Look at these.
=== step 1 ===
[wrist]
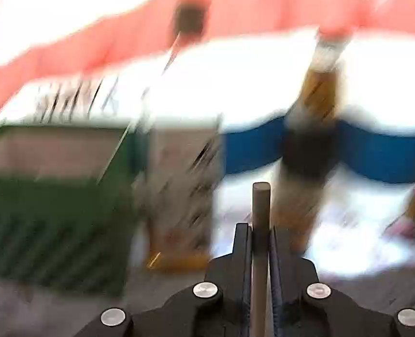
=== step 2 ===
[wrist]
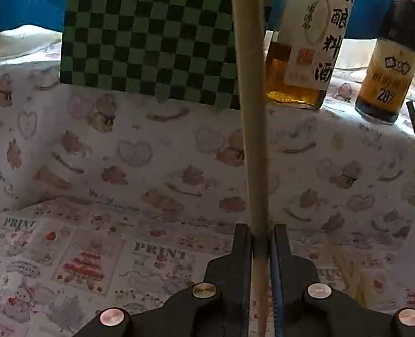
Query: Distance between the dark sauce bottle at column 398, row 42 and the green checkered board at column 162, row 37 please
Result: My estimate is 0.260 m.
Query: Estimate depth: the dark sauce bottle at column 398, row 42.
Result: I'd say 0.265 m.
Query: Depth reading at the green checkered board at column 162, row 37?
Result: It's about 0.219 m away.
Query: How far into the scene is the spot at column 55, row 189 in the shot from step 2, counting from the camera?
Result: Around 0.310 m.
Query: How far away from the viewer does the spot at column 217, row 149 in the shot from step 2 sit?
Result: The depth is 0.285 m.
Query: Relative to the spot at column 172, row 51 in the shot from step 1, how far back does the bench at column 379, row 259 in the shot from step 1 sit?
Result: 0.089 m farther.
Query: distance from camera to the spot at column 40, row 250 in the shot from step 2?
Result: The camera is 0.250 m from the spot at column 40, row 250 in the shot from step 2.
